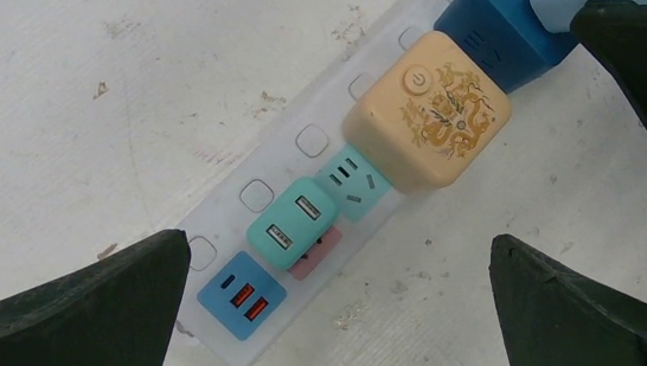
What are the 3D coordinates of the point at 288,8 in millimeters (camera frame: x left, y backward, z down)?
(21, -320, -108)

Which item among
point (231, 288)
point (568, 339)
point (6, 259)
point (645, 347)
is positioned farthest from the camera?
point (6, 259)

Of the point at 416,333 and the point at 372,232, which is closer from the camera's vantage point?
the point at 372,232

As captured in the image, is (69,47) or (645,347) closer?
(645,347)

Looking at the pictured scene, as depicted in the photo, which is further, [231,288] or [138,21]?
[138,21]

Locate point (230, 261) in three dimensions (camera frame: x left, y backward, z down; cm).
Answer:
(4.8, -26.8, 4.0)

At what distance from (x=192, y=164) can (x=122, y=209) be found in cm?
4.6

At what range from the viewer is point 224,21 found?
31.5 cm

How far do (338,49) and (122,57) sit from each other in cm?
12.8

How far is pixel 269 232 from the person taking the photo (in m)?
0.23

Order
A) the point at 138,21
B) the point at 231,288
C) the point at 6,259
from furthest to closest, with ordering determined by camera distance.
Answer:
the point at 138,21 → the point at 6,259 → the point at 231,288

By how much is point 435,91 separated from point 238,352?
0.532ft

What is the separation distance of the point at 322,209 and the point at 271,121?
98 millimetres

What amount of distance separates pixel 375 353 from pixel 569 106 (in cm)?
20.4

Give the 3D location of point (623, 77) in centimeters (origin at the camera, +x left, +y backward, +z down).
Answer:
(-11.8, -19.4, -4.2)

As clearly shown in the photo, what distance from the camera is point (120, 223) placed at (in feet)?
0.97

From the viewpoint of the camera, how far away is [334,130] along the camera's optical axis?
282mm

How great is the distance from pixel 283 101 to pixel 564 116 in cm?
18.4

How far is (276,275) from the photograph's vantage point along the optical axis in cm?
27.0

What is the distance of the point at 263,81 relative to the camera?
1.026ft

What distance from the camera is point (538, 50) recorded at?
237 mm

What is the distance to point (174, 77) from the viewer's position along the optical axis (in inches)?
12.11

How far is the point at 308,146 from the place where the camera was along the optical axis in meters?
0.28
